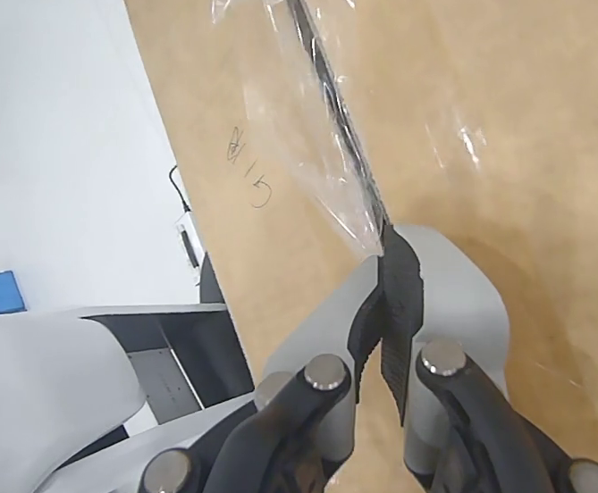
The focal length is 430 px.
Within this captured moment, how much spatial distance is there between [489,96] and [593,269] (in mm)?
51

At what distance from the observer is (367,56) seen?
130 millimetres

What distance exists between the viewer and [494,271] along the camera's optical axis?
10.8cm

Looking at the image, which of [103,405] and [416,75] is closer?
[416,75]

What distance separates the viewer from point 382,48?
0.126 m

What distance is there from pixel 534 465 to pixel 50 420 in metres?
0.532

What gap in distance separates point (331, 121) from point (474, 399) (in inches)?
4.06

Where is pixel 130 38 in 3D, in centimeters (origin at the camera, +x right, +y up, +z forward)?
(-63.8, 78.1, 176.8)

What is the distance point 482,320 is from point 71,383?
0.532 meters

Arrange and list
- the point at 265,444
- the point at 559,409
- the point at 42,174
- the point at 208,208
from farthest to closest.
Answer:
the point at 42,174 > the point at 208,208 > the point at 559,409 > the point at 265,444

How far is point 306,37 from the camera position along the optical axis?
0.147m

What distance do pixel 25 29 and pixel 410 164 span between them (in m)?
2.917

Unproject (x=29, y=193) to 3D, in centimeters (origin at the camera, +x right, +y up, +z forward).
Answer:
(-153.9, 29.5, 274.9)

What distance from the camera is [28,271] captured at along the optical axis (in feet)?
9.850

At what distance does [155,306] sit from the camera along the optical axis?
2.566 ft

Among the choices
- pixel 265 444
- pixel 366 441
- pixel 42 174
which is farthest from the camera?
pixel 42 174

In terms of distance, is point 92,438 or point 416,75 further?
point 92,438

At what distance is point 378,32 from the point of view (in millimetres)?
126

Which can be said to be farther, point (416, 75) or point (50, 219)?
point (50, 219)

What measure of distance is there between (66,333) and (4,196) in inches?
116.66

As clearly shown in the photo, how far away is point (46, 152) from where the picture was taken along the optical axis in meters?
2.484

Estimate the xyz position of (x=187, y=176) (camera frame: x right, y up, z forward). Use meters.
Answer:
(-0.056, 0.034, 0.230)

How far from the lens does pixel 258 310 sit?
202mm
